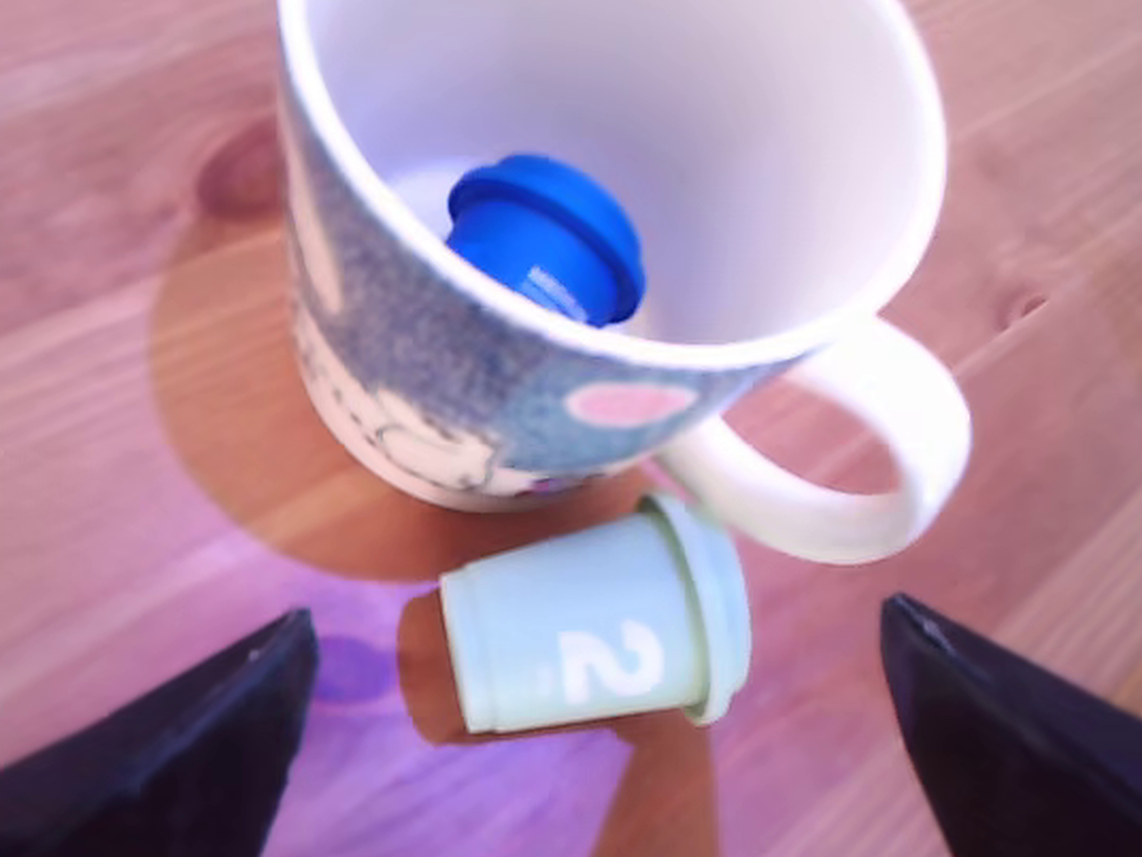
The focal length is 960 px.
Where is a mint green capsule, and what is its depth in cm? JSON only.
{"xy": [592, 645], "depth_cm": 14.1}
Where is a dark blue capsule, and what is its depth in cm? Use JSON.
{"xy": [543, 241], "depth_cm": 14.7}
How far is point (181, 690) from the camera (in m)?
0.10
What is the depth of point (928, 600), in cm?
19.2
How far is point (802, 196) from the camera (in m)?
0.14
